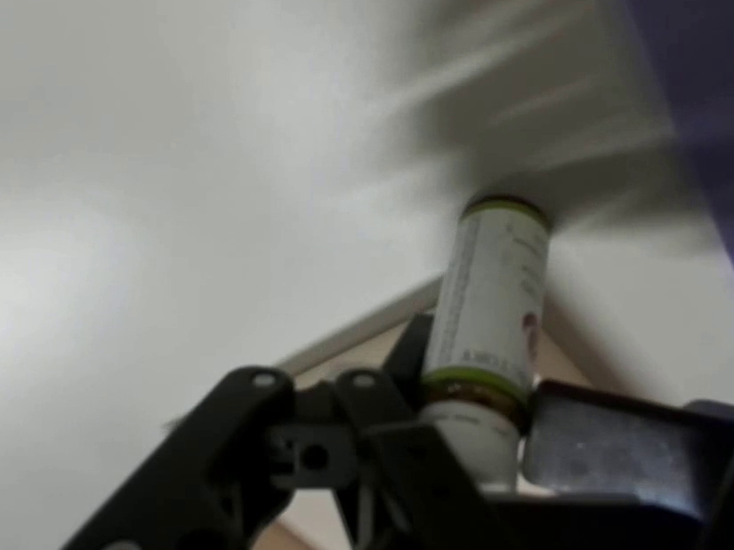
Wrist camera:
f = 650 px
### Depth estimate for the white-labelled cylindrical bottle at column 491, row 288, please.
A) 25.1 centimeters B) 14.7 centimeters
B) 14.7 centimeters

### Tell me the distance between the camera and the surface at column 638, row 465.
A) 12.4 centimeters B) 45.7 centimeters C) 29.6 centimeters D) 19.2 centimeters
A) 12.4 centimeters

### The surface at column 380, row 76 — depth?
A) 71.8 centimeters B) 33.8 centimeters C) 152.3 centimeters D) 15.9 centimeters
D) 15.9 centimeters

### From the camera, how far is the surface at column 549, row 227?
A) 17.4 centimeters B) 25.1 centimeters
A) 17.4 centimeters

